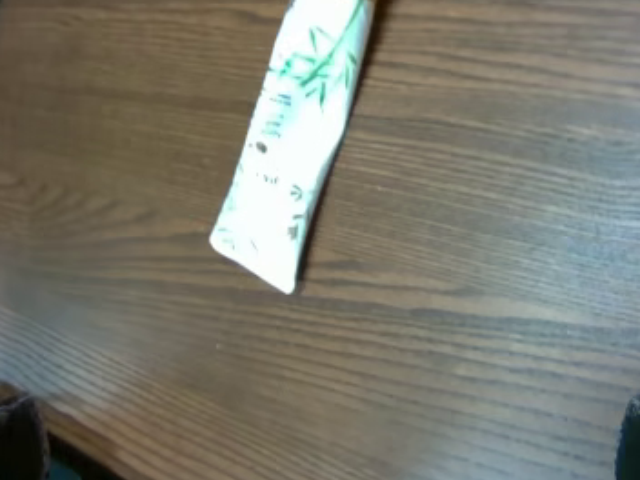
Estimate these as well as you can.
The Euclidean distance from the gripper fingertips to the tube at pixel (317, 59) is 28 cm.
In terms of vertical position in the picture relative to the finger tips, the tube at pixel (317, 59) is further up.
